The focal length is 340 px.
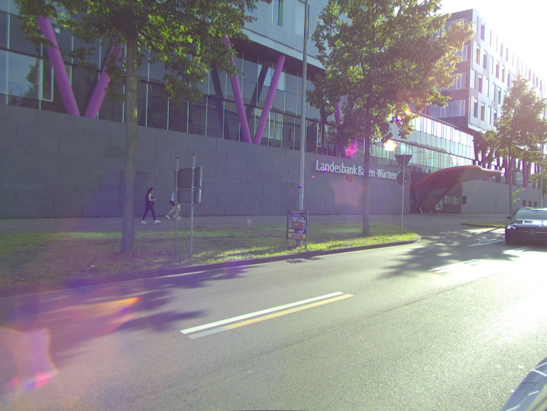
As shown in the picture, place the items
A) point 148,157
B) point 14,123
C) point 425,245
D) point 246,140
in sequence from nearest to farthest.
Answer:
point 425,245 → point 14,123 → point 148,157 → point 246,140

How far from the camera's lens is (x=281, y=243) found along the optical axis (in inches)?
430

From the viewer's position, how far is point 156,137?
19.3 meters

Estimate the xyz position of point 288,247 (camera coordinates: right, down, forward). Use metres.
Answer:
(0.47, 1.24, 10.53)

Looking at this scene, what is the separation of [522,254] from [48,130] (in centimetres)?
1965

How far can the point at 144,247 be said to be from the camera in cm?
867

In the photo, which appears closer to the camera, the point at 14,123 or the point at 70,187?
the point at 14,123

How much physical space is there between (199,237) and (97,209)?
8.50 meters

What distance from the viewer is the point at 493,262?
882 cm

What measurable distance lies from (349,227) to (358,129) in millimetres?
5518

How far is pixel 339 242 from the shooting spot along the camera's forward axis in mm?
11749

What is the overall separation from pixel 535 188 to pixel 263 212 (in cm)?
6979

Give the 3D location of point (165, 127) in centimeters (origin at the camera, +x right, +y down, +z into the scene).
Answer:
(-687, -479, 2151)

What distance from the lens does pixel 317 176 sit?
2799 centimetres

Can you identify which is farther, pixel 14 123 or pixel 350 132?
pixel 14 123

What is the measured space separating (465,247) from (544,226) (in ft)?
12.0

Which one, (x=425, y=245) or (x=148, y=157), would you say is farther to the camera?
(x=148, y=157)

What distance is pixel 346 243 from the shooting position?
1178 cm

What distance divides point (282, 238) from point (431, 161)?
36342mm

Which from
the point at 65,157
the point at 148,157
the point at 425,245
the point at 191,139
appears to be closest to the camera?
the point at 425,245

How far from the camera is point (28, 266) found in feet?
22.0

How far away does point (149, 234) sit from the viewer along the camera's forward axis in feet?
39.6

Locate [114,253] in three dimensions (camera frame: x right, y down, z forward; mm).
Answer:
(-3861, 1122, 8181)
